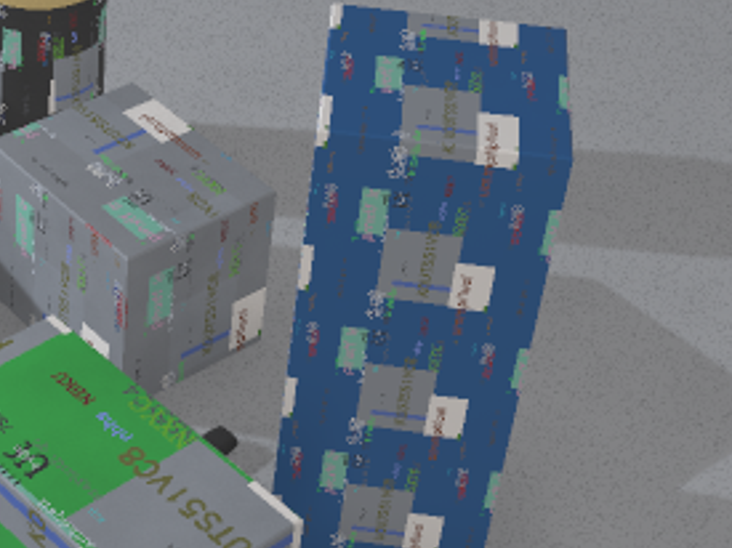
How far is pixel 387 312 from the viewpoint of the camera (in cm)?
62.8

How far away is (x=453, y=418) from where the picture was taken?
2.149ft

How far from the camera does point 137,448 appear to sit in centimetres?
64.1

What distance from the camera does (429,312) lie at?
62.7 centimetres

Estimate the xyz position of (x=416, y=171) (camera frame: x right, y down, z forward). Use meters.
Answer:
(0.015, -0.030, 0.592)

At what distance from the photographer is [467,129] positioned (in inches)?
23.33

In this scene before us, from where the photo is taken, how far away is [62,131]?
2.506 feet

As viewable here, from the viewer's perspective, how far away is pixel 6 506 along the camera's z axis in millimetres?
630

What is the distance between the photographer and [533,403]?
0.79 m

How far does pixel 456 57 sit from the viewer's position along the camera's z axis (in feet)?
2.04
